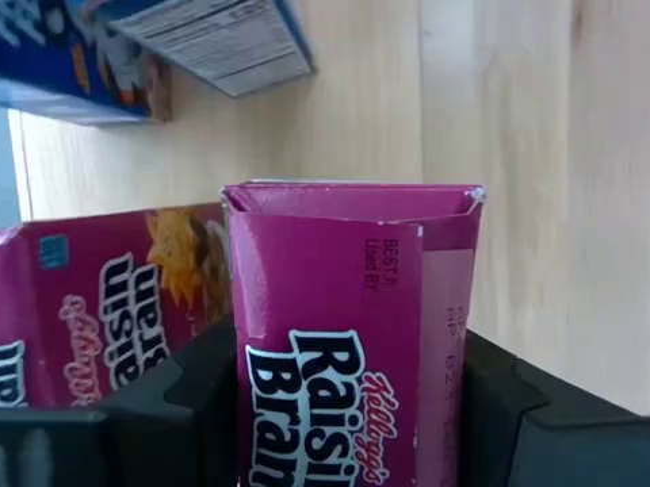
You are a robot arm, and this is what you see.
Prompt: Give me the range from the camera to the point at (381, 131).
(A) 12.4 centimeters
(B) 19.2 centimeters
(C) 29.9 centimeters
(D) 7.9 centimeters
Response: (B) 19.2 centimeters

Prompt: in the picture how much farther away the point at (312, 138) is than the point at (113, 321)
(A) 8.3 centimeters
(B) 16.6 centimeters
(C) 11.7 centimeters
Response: (A) 8.3 centimeters

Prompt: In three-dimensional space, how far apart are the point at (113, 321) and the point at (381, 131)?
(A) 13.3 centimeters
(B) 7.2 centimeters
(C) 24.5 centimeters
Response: (A) 13.3 centimeters

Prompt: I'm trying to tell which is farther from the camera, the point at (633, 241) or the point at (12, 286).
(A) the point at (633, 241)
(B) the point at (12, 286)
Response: (A) the point at (633, 241)

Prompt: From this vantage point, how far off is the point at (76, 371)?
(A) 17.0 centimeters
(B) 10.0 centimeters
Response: (B) 10.0 centimeters

